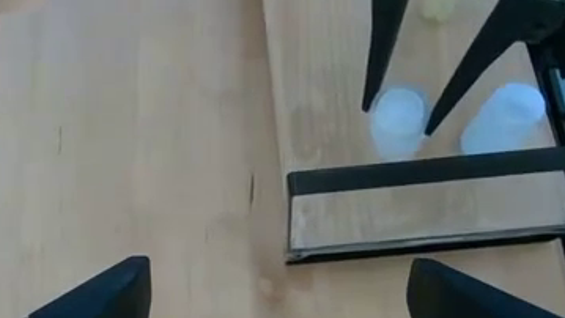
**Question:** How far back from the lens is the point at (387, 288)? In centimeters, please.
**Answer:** ~38.5 centimeters

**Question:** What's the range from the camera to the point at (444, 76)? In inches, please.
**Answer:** ~16.0 inches

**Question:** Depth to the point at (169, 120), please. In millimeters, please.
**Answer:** ~437 millimeters

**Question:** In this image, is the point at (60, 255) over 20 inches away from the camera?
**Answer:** No

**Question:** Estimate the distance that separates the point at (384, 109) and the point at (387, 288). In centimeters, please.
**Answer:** ~15.8 centimeters

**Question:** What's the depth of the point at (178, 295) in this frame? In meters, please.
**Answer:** ~0.378 meters

